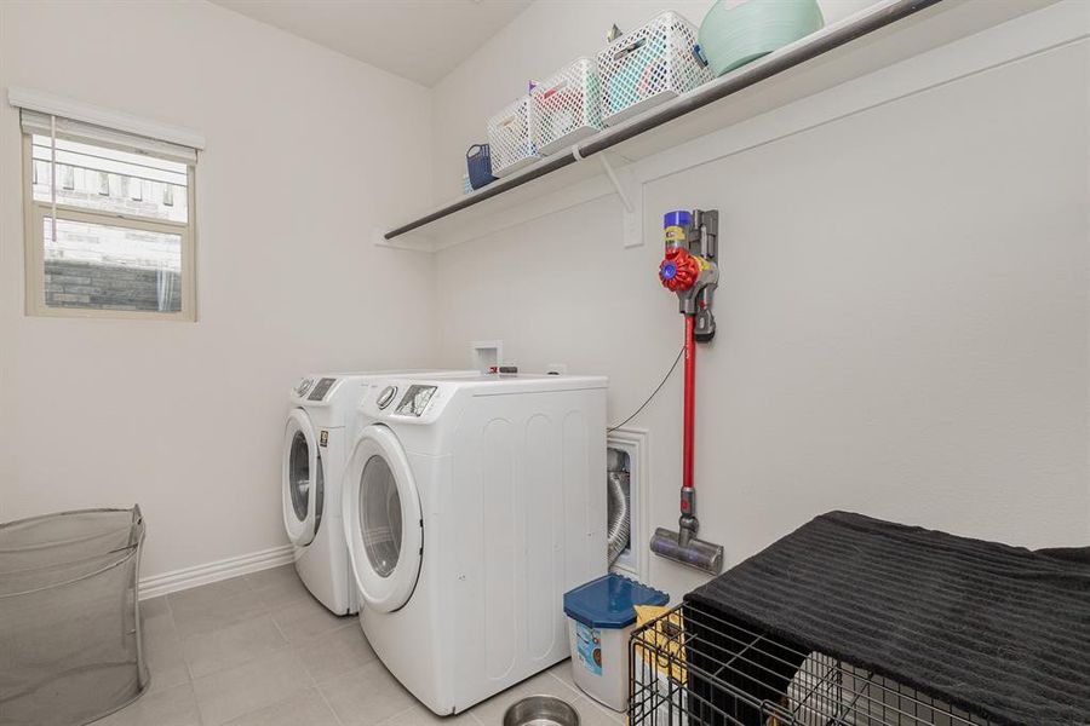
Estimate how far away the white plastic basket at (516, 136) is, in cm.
218.4
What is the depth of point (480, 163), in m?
2.484
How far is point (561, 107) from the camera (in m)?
1.922
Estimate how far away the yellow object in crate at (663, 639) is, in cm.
86.5
